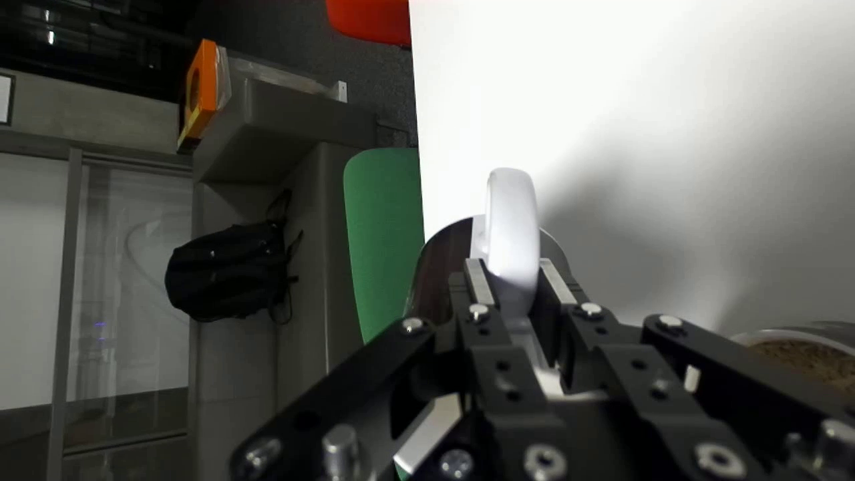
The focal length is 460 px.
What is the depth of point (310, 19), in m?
2.722
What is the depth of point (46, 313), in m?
2.011
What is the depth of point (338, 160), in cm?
160.5
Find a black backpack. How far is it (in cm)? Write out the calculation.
Pixel: (227, 279)
Endpoints: (172, 254), (291, 256)
Size in pixels = √((291 - 172)² + (256 - 254)²) = 119 px
Actual size ≈ 47.0 cm
Depth = focal length × actual size / size in pixels = 460 × 47.0 / 119 = 181.7 cm
